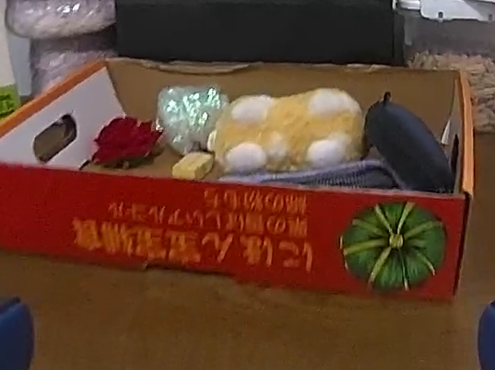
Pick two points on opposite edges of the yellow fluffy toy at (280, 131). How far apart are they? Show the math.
Physical span ≈ 10.1 cm
Edge pixels: (210, 138), (363, 124)
Span in pixels = √((363 − 210)² + (138 − 124)²) = 154 px
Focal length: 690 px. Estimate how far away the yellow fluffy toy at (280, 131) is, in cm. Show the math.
Distance from the camera = focal length × physical span / span in pixels = 690 × 10.1 / 154 = 45.3 cm
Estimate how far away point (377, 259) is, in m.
0.377
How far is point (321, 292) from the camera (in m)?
0.398
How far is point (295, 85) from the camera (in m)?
0.590
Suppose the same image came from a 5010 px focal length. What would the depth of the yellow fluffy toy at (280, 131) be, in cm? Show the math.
Distance from the camera = focal length × physical span / span in pixels = 5010 × 10.1 / 154 = 328.6 cm
